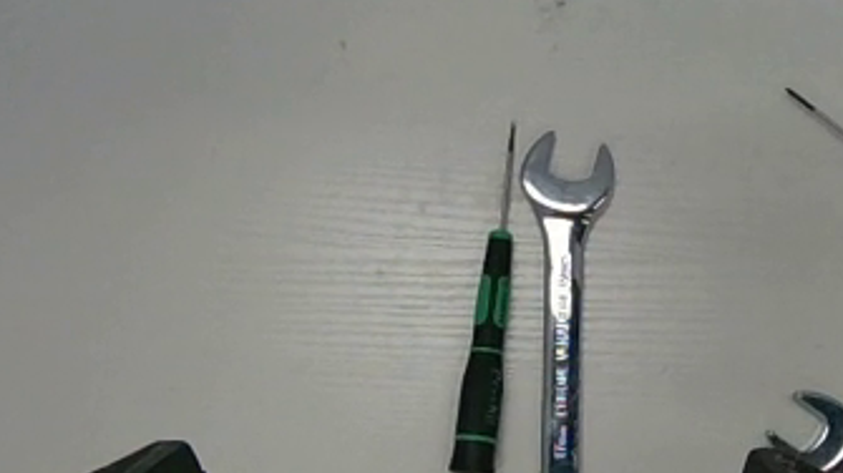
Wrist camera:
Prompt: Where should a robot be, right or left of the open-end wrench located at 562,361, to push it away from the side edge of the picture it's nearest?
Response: right

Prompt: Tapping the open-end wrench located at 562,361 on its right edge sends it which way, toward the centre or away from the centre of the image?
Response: toward the centre

